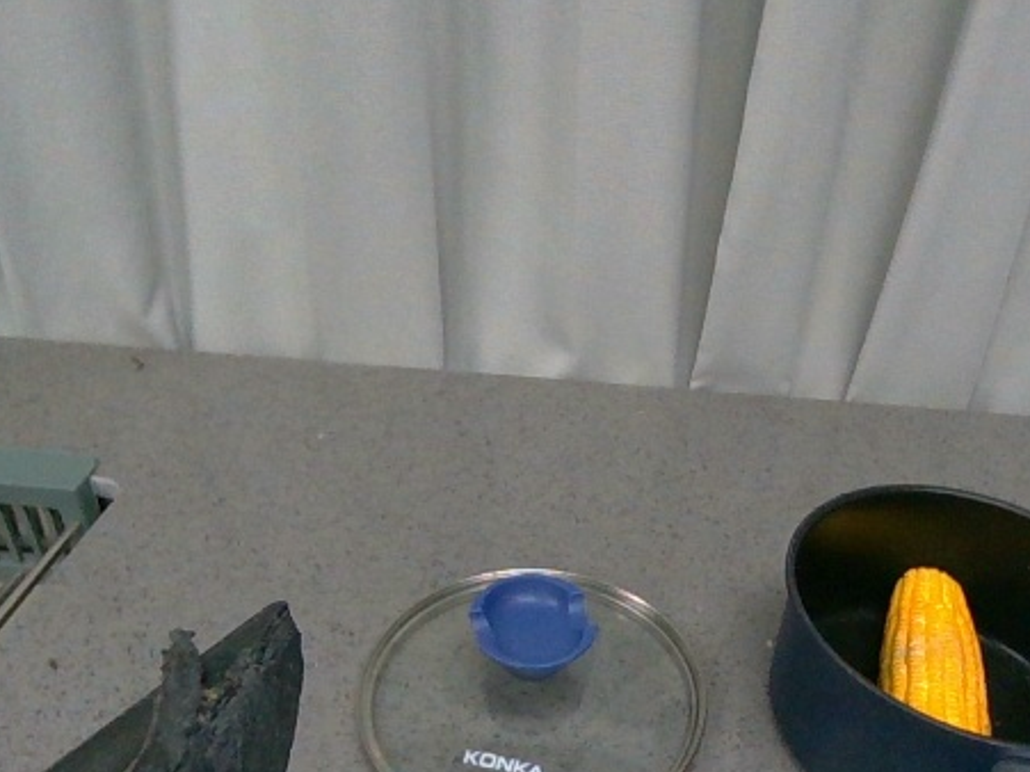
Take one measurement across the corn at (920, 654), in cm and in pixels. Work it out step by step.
Real size ≈ 4.6 cm
Opposite edges: (881, 660), (978, 647)
Size in pixels = √((978 - 881)² + (660 - 647)²) = 98 px
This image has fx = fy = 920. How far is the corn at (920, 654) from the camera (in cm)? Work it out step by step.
Distance = focal length × real size / size in pixels = 920 × 4.6 / 98 = 43.2 cm
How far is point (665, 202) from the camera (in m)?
0.641
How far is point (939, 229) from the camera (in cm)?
63.7
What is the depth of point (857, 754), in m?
0.385
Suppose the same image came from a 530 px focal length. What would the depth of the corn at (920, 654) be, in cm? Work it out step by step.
Distance = focal length × real size / size in pixels = 530 × 4.6 / 98 = 24.9 cm
